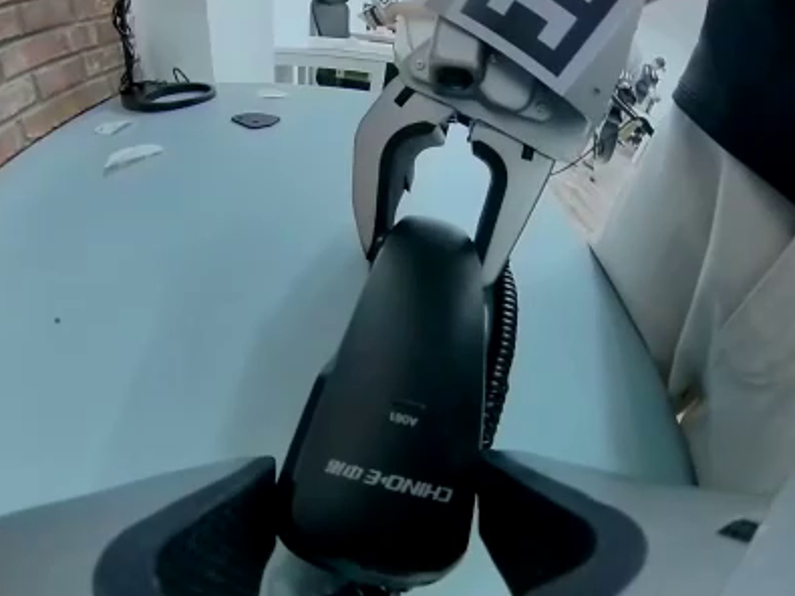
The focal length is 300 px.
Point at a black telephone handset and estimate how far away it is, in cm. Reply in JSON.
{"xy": [407, 375], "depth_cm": 10.5}
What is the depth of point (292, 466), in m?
0.087
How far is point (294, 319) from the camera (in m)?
0.170
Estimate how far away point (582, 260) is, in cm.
25.5
